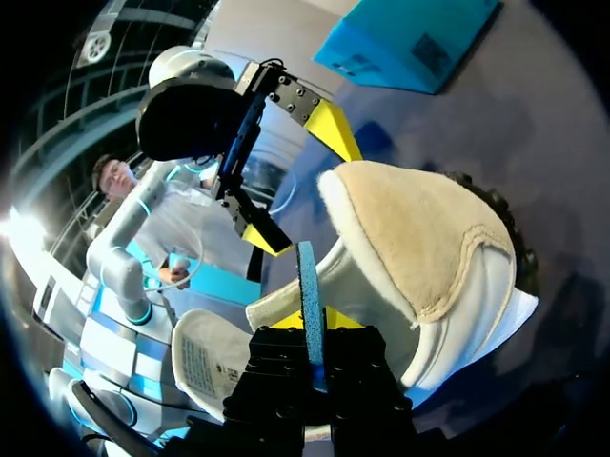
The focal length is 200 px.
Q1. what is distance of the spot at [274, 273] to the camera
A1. 51.7 centimetres or so.

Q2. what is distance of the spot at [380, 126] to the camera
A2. 26.9 centimetres or so.

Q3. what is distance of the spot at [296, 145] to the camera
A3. 170.3 centimetres or so.

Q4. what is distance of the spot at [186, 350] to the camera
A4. 8.0 centimetres or so.

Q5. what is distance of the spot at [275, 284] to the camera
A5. 48.0 centimetres or so.

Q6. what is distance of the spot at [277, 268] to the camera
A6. 50.4 centimetres or so.

